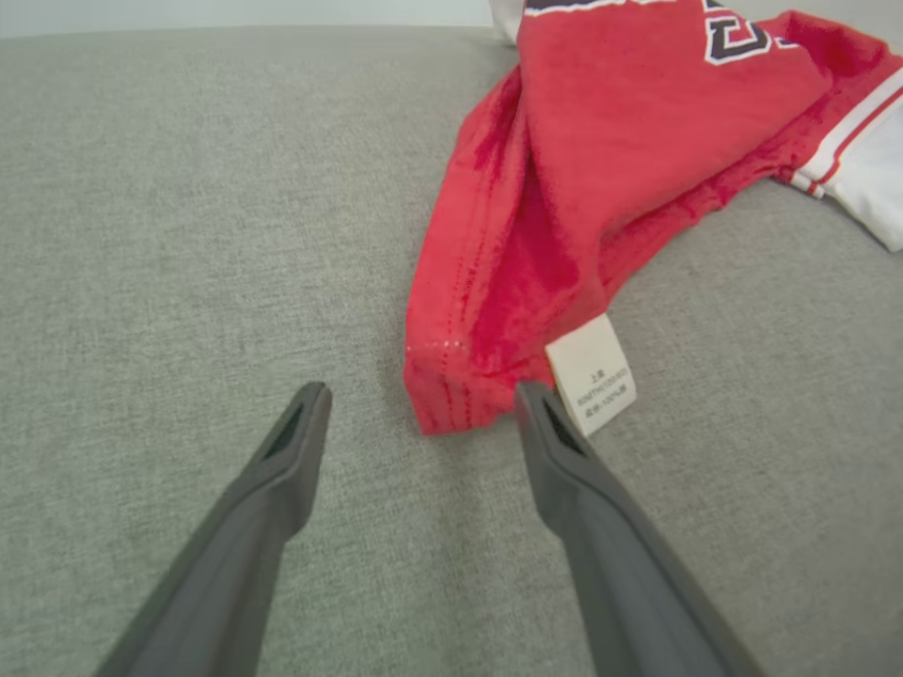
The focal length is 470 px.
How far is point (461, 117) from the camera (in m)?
0.232
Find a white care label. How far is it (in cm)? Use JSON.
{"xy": [592, 373], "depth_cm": 14.0}
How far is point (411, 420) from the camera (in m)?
0.132
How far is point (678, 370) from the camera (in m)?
0.156
